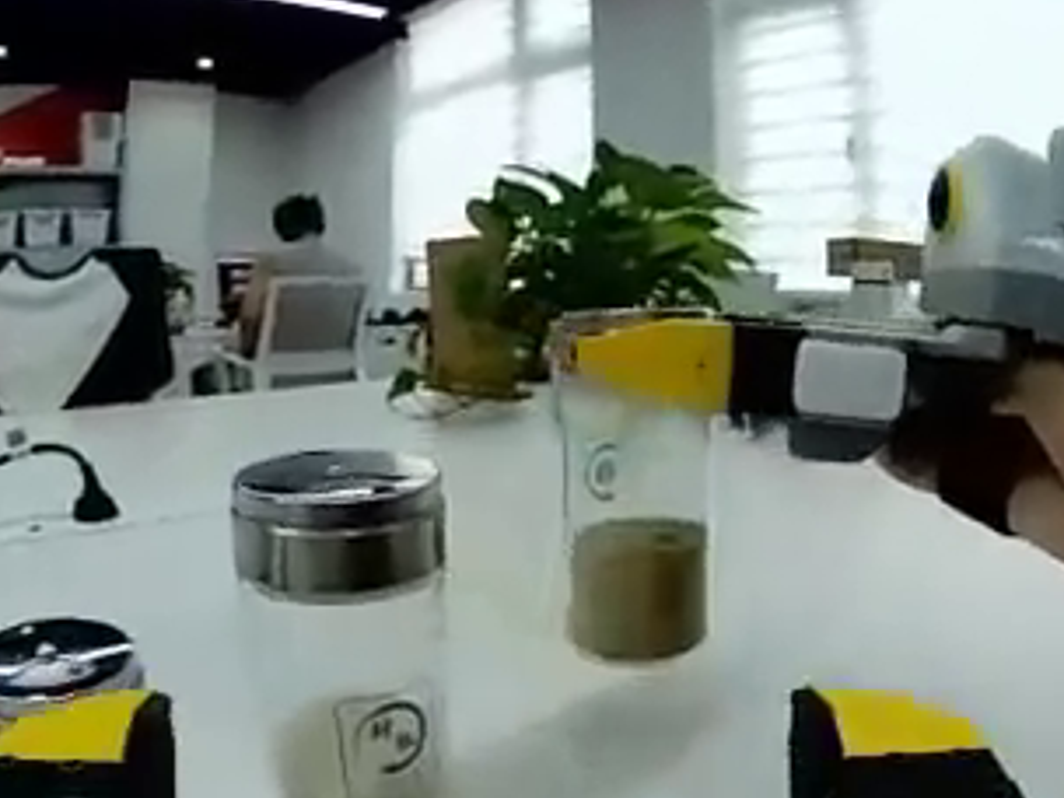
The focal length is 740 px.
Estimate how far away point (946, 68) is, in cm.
185.8
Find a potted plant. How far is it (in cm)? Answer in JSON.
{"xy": [631, 232], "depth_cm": 86.0}
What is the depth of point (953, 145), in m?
1.89
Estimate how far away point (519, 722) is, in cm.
27.0
